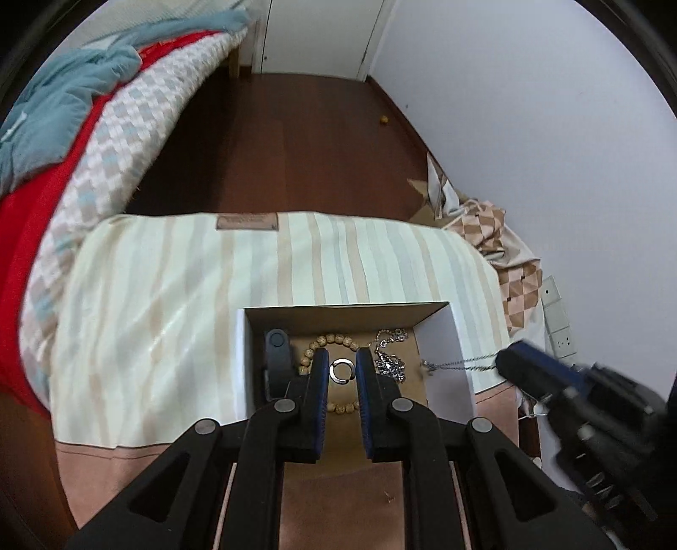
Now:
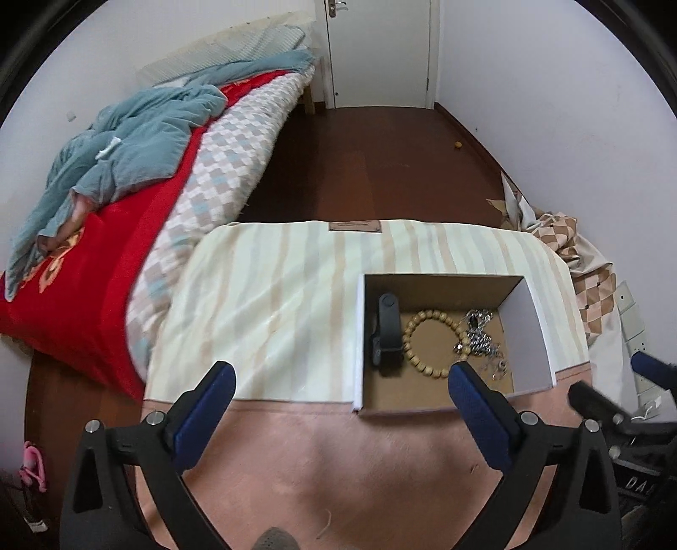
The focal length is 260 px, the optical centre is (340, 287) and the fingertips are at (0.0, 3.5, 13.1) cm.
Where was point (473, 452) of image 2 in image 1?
[387, 484]
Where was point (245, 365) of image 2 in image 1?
[133, 404]
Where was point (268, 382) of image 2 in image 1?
[159, 424]
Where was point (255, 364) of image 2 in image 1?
[142, 404]
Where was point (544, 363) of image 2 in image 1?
[463, 386]
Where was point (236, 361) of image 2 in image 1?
[125, 398]
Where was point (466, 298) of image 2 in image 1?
[376, 321]
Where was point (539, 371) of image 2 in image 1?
[458, 395]
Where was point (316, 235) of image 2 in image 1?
[201, 235]
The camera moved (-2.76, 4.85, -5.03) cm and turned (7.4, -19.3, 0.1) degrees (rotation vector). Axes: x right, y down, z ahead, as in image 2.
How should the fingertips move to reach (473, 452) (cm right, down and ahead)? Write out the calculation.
Match in image 1: (387, 484)
Lens distortion: too large to triangulate
Depth ~ 19.4 cm
Right of the camera ~ 13.1 cm
Down from the camera ~ 16.4 cm
From the fingertips = (right, down, depth) - fingertips = (13.1, 16.4, 19.4) - (0.0, 3.5, 13.1) = (13.1, 12.9, 6.3) cm
Would the fingertips close on that exact spot? no
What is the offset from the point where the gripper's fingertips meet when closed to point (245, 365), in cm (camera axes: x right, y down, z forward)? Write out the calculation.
Match in image 1: (133, 404)
Lens distortion: too large to triangulate
Depth ~ 25.0 cm
Right of the camera ~ -10.0 cm
Down from the camera ~ 8.2 cm
From the fingertips = (right, down, depth) - fingertips = (-10.0, 8.2, 25.0) - (0.0, 3.5, 13.1) = (-10.0, 4.7, 11.9) cm
Would the fingertips close on that exact spot? no
